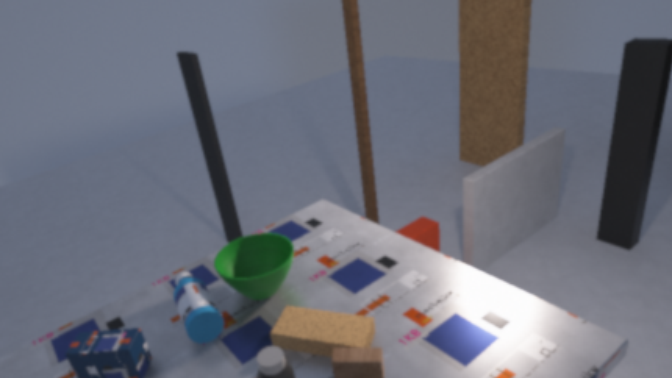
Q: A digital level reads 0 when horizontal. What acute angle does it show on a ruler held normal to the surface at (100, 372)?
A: about 0°
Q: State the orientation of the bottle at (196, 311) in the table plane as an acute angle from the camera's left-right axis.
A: about 61°
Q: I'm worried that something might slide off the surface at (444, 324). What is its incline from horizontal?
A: about 0°
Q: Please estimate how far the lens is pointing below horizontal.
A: about 26°
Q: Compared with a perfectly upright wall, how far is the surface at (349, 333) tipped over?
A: about 90°
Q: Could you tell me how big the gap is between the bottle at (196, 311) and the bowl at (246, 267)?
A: about 2.9 cm
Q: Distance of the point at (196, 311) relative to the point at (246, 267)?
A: about 15.6 cm
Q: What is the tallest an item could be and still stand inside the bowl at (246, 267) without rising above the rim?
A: about 6.5 cm
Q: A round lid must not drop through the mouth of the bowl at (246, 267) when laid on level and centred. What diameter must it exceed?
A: about 12.5 cm
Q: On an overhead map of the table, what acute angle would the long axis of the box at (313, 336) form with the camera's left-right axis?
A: about 17°
